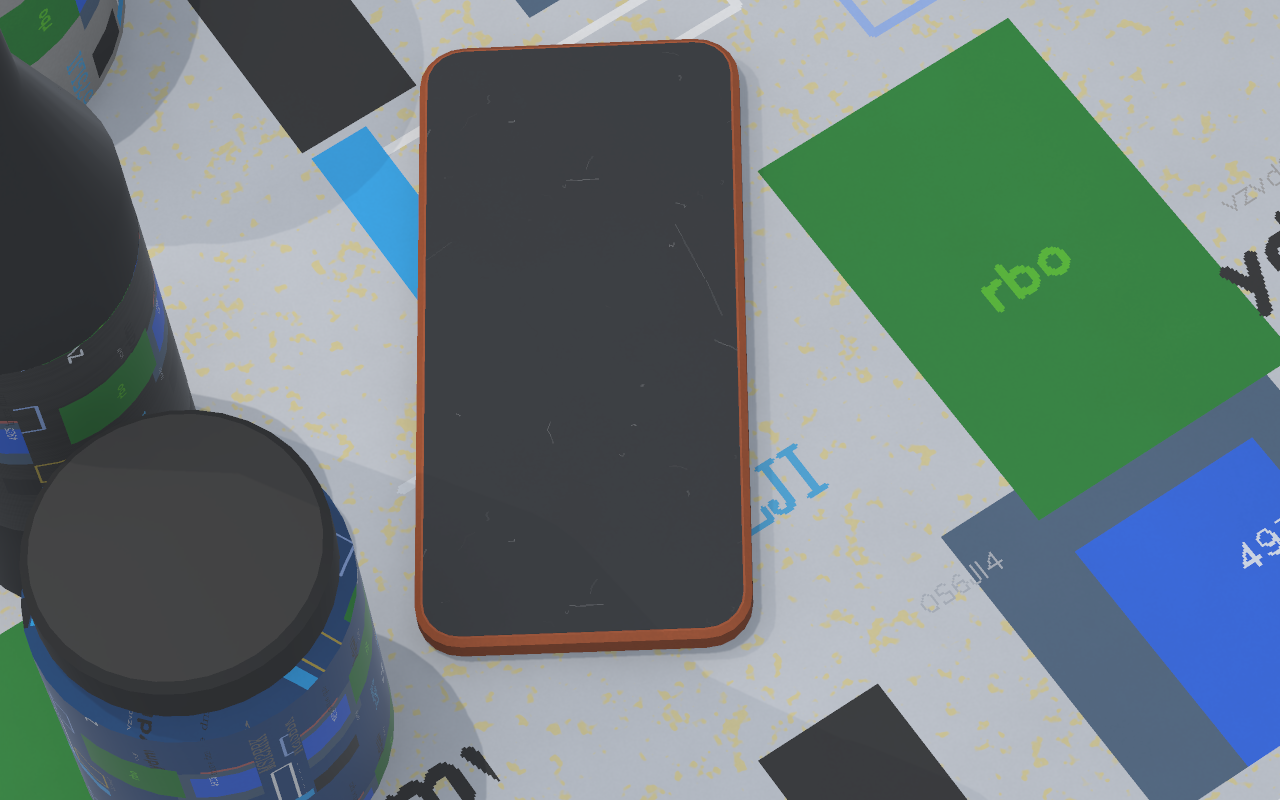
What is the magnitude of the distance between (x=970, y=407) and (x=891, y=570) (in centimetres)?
4.6

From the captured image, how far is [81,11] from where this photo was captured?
111.7cm

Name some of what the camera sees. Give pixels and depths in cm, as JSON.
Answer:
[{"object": "jar", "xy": [203, 618], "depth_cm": 97.2}]

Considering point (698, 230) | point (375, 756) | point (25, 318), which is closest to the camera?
point (25, 318)

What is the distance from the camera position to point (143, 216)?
113.4cm

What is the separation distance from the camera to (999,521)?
1.083m

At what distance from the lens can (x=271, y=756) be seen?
998 millimetres

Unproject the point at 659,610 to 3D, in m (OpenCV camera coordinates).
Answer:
(0.004, 0.048, 1.069)

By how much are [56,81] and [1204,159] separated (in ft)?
0.898

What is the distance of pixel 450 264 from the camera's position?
1114 millimetres

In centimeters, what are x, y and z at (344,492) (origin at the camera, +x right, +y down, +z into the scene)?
(-6.9, 2.1, 109.7)

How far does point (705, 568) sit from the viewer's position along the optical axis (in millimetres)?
1073

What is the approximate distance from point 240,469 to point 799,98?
0.213 metres

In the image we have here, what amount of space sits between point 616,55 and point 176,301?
121 mm

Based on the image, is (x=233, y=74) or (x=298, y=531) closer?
(x=298, y=531)

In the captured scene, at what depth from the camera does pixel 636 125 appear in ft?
3.702

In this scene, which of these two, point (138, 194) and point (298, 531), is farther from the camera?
point (138, 194)

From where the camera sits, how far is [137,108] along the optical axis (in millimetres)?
1148
